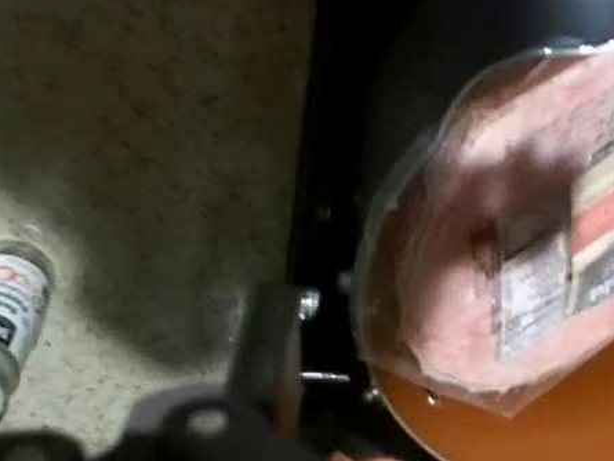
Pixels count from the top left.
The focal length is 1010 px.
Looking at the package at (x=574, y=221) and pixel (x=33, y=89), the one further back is pixel (x=33, y=89).
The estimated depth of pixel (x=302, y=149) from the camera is 49.9 centimetres.
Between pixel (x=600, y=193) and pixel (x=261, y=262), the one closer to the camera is pixel (x=600, y=193).
